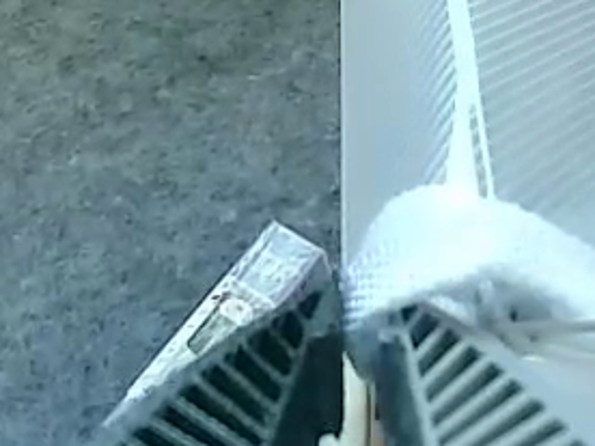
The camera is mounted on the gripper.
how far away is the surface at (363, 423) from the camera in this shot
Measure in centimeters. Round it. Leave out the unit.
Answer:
22
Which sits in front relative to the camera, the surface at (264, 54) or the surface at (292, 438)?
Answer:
surface at (292, 438)
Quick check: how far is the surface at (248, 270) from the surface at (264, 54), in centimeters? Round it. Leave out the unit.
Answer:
7
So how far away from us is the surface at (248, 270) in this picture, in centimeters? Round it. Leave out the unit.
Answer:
25
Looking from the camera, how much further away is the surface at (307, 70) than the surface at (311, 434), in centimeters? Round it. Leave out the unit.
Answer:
16
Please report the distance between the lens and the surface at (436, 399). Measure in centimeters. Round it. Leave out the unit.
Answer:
11
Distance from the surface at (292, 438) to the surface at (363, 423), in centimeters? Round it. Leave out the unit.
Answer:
12
